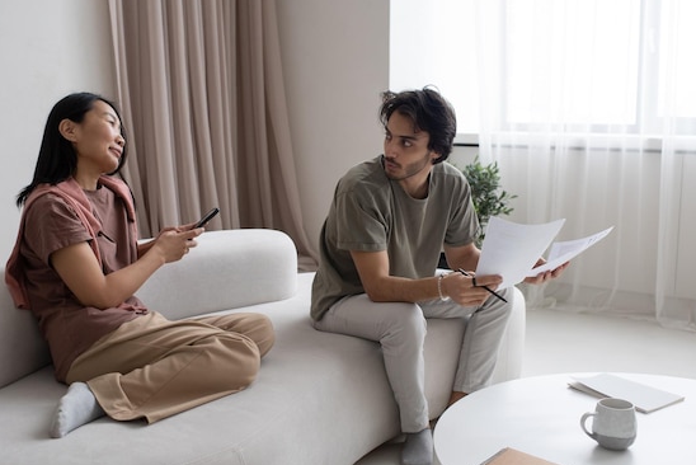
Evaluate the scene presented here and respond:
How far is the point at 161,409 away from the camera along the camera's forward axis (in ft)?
5.70

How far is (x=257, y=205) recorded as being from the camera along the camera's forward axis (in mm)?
4495

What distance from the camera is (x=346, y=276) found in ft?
7.59

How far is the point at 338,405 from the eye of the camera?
1.99 metres

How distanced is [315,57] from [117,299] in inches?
103

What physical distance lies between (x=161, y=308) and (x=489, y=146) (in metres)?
2.14

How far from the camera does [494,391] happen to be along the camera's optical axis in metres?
1.86

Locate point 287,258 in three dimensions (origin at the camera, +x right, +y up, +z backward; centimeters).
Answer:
(-19, -8, -261)

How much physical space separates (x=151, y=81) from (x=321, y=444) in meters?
2.35

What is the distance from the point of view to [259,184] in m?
4.46

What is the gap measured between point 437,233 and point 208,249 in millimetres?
694

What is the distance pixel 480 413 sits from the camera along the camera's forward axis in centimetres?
174

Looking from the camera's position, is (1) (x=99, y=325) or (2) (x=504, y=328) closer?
(1) (x=99, y=325)

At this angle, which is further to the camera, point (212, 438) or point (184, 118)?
point (184, 118)

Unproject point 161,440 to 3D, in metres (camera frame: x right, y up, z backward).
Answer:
(-0.37, -0.41, -1.61)

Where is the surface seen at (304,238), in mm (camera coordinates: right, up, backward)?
(-239, -31, -4426)

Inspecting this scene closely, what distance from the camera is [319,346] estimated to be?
7.07 feet

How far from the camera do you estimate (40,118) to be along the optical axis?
10.9 feet

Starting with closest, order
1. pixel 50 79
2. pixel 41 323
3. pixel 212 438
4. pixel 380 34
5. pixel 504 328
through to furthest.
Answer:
pixel 212 438
pixel 41 323
pixel 504 328
pixel 50 79
pixel 380 34

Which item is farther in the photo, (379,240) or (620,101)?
(620,101)

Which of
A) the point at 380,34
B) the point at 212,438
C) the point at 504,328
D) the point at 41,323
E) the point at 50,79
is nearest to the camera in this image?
the point at 212,438

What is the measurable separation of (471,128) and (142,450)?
305 centimetres

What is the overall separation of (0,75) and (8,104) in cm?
12
